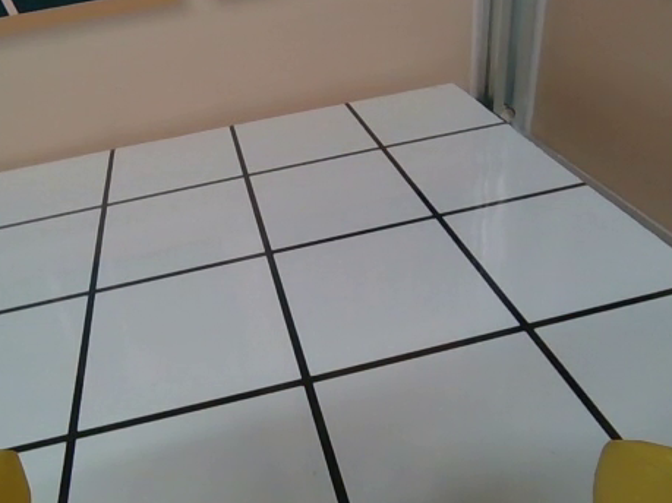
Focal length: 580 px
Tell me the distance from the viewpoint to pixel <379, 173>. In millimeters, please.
~393 millimeters.
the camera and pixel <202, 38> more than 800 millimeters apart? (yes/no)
No.
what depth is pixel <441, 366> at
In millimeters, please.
~246 millimeters.
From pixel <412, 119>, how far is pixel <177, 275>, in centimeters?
~23.8 centimeters.
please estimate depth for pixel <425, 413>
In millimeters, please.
~227 millimeters.
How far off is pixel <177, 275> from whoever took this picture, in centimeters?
~31.4 centimeters.
